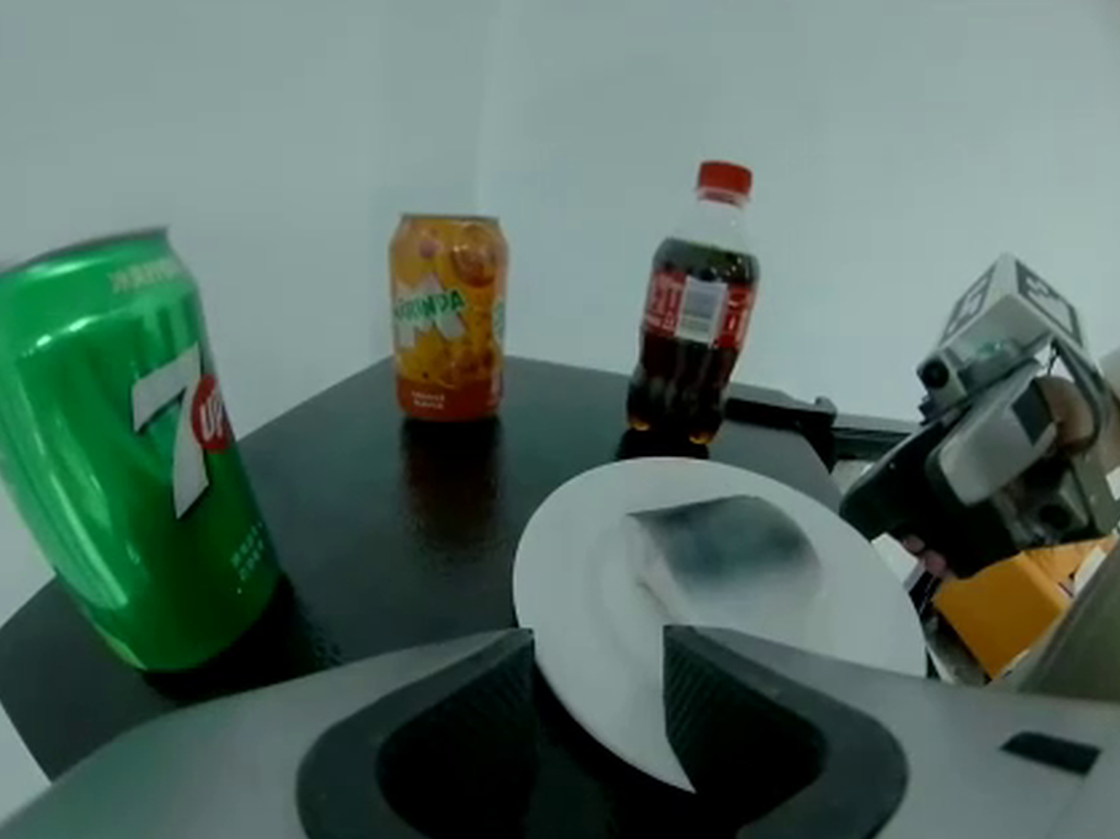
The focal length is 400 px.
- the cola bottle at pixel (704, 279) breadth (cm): 6
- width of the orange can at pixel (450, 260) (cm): 6
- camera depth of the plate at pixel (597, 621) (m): 0.13
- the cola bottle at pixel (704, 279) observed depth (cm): 19
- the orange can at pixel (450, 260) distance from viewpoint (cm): 18
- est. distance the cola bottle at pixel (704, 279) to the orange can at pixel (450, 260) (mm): 126
